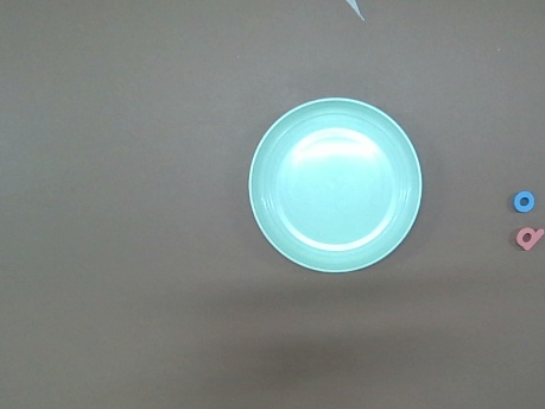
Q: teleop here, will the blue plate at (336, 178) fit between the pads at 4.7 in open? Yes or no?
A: no
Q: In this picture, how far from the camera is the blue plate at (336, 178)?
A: 21.5 in
